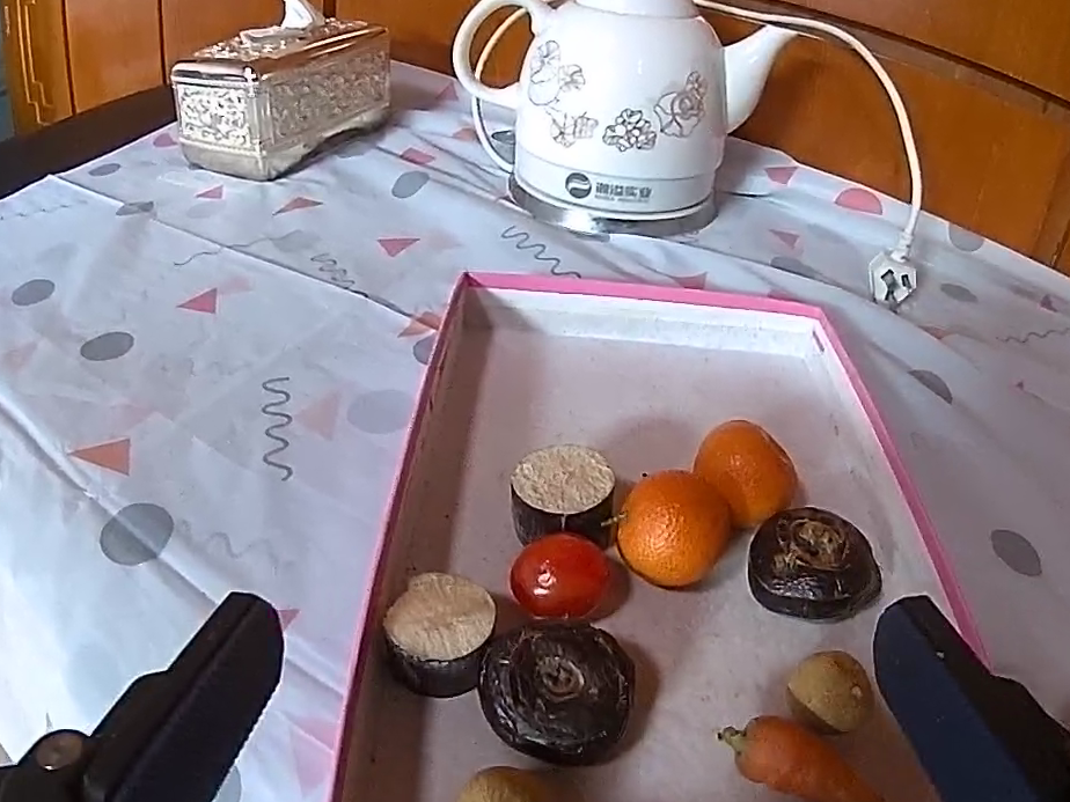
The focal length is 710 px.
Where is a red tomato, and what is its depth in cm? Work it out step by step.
Pixel: (561, 574)
Edge pixels: (508, 576), (614, 576)
Size in the image = 614 − 508 = 106 px
Real size ≈ 3.3 cm
Distance from the camera = focal length × real size ÷ size in the image = 710 × 3.3 ÷ 106 = 22.1 cm
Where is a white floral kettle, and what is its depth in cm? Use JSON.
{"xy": [624, 109], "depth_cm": 41.9}
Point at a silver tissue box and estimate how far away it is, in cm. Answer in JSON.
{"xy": [283, 100], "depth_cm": 48.4}
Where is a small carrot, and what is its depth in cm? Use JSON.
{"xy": [804, 769], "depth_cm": 16.9}
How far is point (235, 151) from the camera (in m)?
0.494
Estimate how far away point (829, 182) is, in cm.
51.6
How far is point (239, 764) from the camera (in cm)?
17.0
